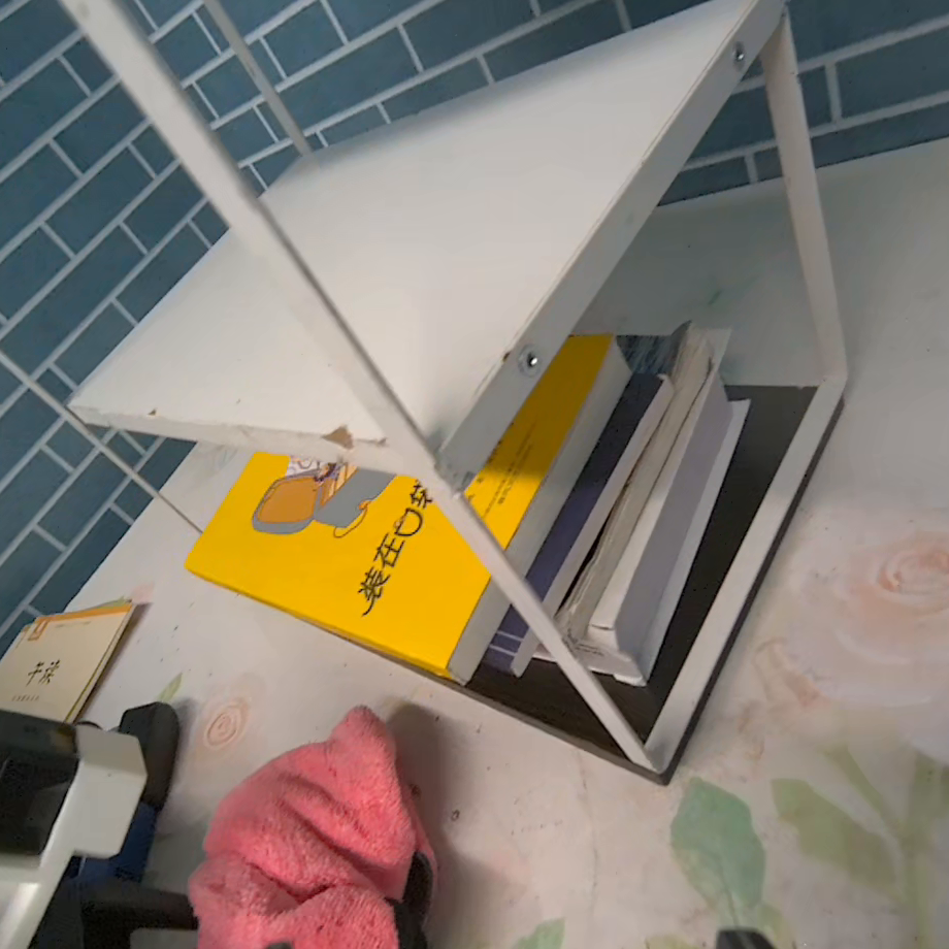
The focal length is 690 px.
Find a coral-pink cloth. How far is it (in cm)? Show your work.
Pixel: (316, 835)
Edge pixels: (214, 812), (405, 882)
Span in pixels = √((405 − 214)² + (882 − 812)²) = 203 px
True span ≈ 8.4 cm
Distance from the camera = focal length × true span ÷ span in pixels = 690 × 8.4 ÷ 203 = 28.6 cm
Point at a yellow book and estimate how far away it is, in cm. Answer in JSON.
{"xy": [330, 542], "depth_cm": 31.6}
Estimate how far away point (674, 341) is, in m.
0.305
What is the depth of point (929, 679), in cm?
25.3
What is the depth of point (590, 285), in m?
0.190
